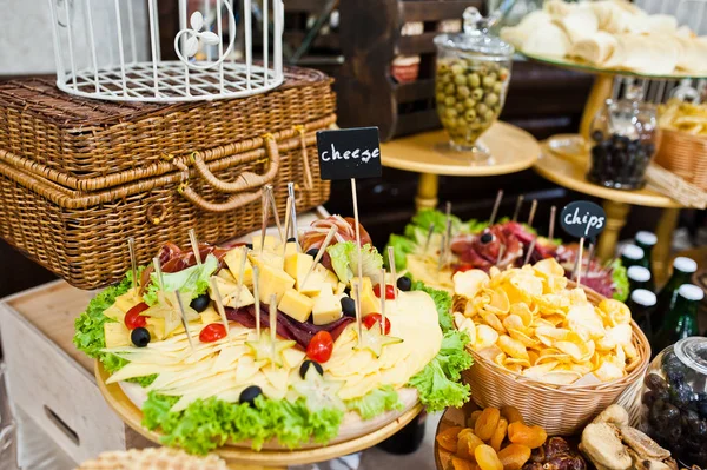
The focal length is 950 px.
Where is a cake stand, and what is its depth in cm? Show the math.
Position in the image: (440, 163)
Edges: (383, 165), (539, 147)
Apparent size = sqrt((539 - 383)^2 + (165 - 147)^2) = 157 px
Physical size: about 27.3 cm
Distance = focal length * physical size / apparent size = 950 * 27.3 / 157 = 165.2 cm
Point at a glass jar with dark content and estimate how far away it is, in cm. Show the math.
Position in the image: (622, 144)
Edges: (613, 187), (633, 101)
Apparent size = sqrt((633 - 613)^2 + (187 - 101)^2) = 88 px
Physical size: about 15.9 cm
Distance = focal length * physical size / apparent size = 950 * 15.9 / 88 = 171.6 cm
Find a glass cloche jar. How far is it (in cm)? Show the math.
Position in the image: (470, 80)
Edges: (464, 151), (477, 11)
Apparent size = sqrt((477 - 464)^2 + (151 - 11)^2) = 141 px
Physical size: about 23.6 cm
Distance = focal length * physical size / apparent size = 950 * 23.6 / 141 = 159.0 cm
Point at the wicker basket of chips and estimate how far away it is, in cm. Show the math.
Position in the image: (555, 358)
Edges: (468, 346), (645, 372)
Apparent size = sqrt((645 - 468)^2 + (372 - 346)^2) = 179 px
Physical size: about 24.2 cm
Distance = focal length * physical size / apparent size = 950 * 24.2 / 179 = 128.4 cm
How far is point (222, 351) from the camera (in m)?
1.167
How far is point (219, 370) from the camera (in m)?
1.148
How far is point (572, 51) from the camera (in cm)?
171.4
